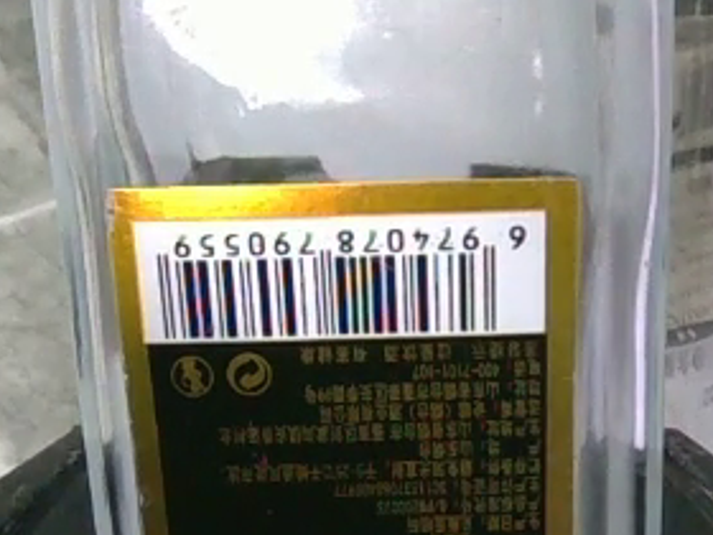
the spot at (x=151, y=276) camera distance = 106 millimetres
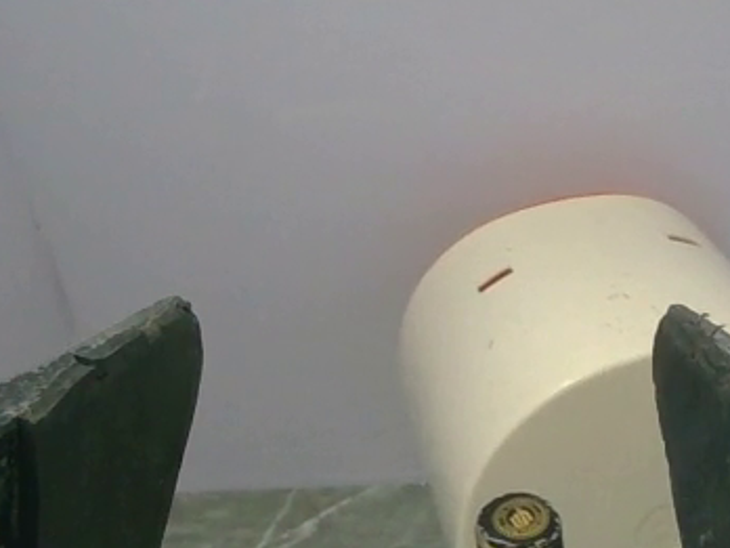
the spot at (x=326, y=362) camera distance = 702 millimetres
